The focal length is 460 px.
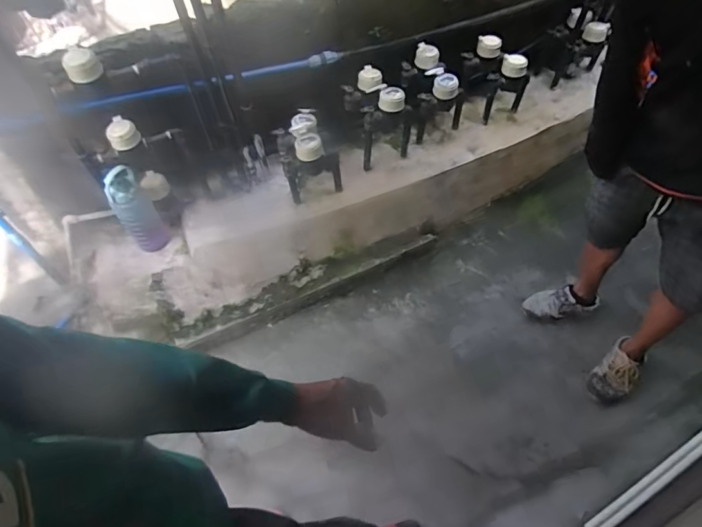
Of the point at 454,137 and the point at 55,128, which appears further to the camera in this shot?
the point at 454,137

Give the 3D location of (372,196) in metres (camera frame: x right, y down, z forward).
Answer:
(0.081, -0.252, 1.737)

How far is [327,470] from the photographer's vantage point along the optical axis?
56.60 inches

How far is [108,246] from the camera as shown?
1686mm

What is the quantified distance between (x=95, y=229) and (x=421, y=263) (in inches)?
49.20

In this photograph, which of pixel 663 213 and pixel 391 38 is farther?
pixel 391 38

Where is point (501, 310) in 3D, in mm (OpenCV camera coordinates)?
(560, 173, 1708)

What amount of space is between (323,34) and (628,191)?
1.091 metres

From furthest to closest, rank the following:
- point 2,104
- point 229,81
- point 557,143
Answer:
1. point 557,143
2. point 229,81
3. point 2,104

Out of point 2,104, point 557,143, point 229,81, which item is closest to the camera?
point 2,104

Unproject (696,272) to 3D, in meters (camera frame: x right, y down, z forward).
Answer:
(0.847, 0.023, 1.127)

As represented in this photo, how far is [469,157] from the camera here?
177.3 cm

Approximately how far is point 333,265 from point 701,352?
4.225ft

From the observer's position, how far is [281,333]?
1.731 m

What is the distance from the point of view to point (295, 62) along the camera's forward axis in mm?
1597

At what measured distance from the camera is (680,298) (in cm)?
119.4

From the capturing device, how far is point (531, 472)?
135.8 centimetres

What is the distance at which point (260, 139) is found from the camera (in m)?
1.656

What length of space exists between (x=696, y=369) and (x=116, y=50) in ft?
6.840

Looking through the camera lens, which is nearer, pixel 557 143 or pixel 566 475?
pixel 566 475

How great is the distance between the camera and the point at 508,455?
55.08 inches

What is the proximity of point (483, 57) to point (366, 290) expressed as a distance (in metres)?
1.033

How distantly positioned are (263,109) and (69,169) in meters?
0.665
